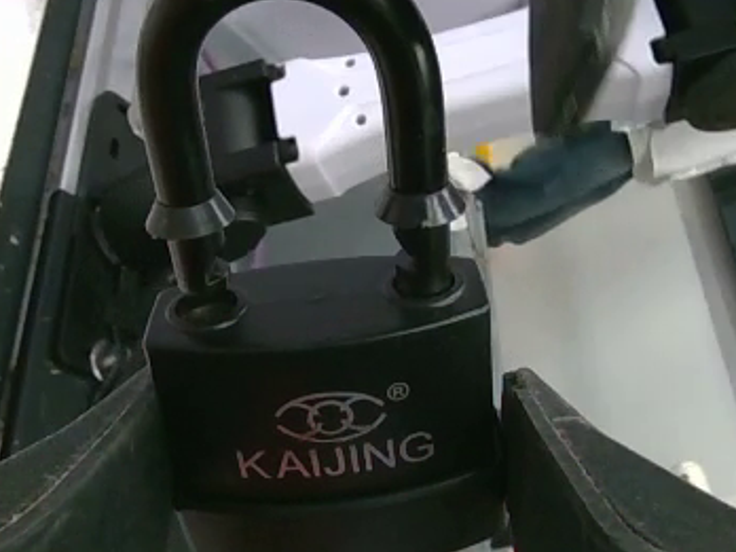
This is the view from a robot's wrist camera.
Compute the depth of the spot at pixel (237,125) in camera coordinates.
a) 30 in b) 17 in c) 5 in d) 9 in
b
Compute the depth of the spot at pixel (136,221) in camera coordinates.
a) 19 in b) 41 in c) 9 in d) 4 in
a
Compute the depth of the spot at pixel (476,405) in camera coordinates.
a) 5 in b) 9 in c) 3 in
a
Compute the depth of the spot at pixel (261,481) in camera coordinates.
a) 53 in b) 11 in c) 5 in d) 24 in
c
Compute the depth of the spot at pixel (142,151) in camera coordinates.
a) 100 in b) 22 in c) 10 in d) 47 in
b
